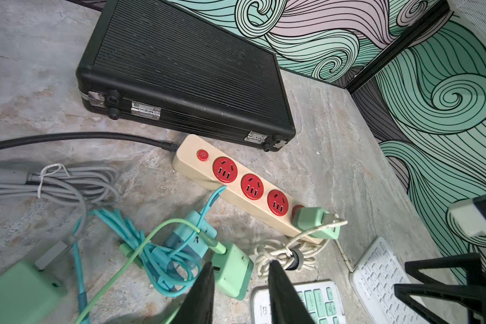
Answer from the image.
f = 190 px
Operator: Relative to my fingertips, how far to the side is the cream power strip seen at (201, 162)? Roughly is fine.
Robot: left by 5 centimeters
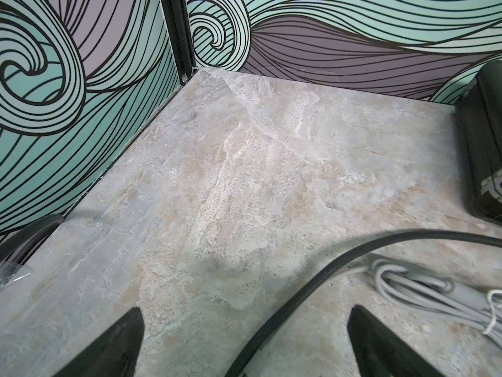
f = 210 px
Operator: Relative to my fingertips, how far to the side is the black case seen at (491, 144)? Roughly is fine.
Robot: right by 24 centimeters
